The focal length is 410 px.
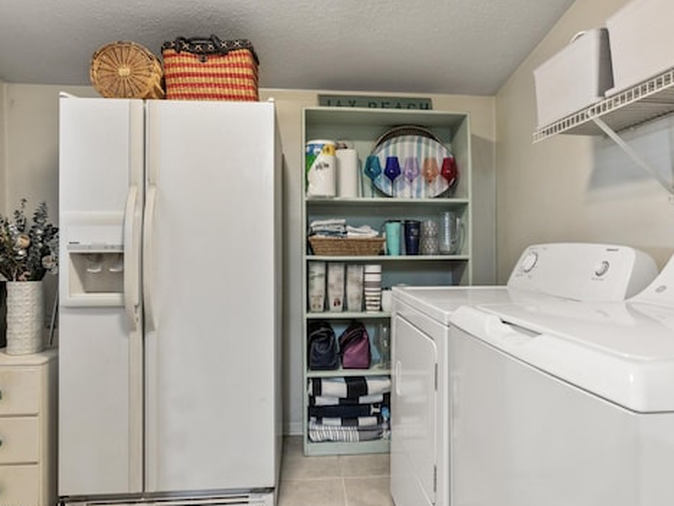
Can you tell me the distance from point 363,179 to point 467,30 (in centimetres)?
102

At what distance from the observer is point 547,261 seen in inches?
61.1

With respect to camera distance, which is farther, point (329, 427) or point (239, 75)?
point (329, 427)

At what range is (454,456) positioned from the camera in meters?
1.16

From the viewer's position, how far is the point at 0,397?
1722 mm

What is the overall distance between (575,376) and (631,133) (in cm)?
119

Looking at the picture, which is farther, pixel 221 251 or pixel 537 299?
pixel 221 251

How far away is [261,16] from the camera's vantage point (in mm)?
1807

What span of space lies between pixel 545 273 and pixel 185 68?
1.75 m

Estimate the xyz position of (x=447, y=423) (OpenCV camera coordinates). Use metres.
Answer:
(0.32, 0.49, 1.20)

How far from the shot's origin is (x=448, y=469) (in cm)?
121

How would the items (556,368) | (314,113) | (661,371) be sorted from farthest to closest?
(314,113) > (556,368) > (661,371)

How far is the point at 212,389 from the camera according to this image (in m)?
1.77

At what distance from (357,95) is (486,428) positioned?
7.14 ft

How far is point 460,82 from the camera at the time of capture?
97.4 inches

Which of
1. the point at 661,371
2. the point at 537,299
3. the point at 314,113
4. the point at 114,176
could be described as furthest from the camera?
the point at 314,113

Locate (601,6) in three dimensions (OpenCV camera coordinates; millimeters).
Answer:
(1026, -957, 1513)

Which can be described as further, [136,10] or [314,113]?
[314,113]

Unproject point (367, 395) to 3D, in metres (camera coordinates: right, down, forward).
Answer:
(0.18, 0.80, 2.36)

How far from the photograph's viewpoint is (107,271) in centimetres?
182

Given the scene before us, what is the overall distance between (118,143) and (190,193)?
0.36 m

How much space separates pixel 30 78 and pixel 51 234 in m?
1.16

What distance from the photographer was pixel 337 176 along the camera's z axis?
2.34 metres
